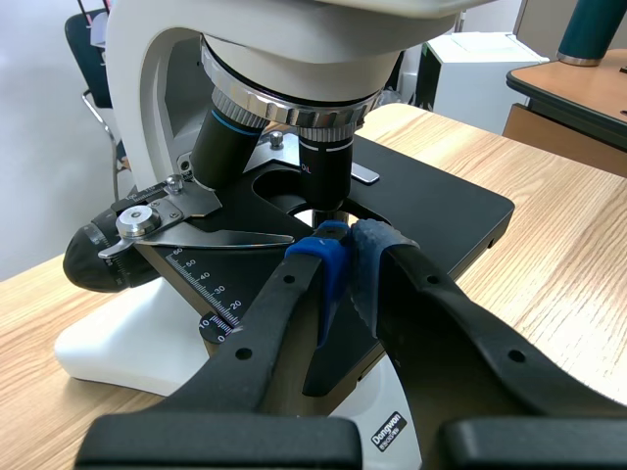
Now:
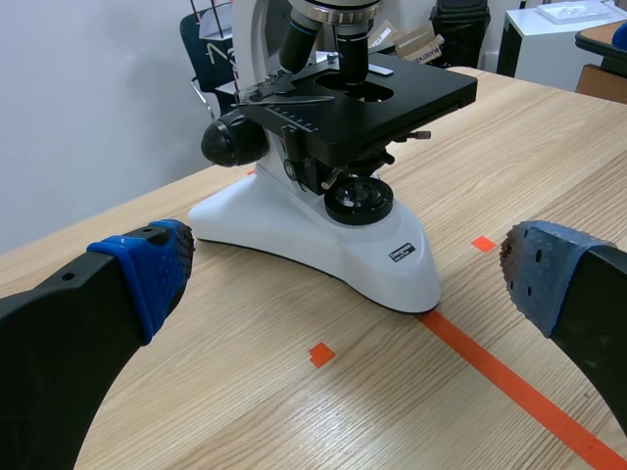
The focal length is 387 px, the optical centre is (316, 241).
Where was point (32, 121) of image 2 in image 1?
out of view
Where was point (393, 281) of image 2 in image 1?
out of view
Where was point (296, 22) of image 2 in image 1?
[223, 113]
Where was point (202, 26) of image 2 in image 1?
[94, 31]
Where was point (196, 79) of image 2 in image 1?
[89, 93]
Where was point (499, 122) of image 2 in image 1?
hidden
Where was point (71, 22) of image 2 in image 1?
out of view
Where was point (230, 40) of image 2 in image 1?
hidden
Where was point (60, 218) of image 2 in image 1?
out of view
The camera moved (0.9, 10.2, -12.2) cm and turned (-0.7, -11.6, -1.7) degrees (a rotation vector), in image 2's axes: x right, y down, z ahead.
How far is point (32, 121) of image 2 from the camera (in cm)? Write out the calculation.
Match in image 1: out of view, so can't triangulate
Estimated depth ≈ 118.9 cm
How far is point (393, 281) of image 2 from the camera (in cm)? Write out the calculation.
Match in image 1: out of view, so can't triangulate
Estimated depth ≈ 33.0 cm
